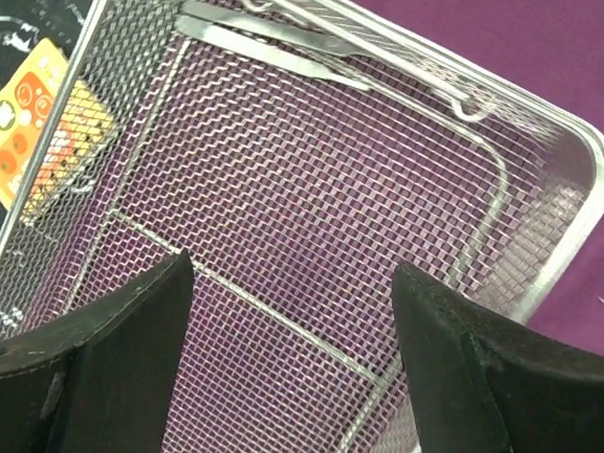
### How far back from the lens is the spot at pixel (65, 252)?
About 32.9 centimeters

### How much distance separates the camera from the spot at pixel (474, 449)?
About 8.1 centimeters

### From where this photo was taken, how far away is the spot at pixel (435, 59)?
About 19.5 centimeters

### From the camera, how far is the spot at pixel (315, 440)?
About 30.4 centimeters

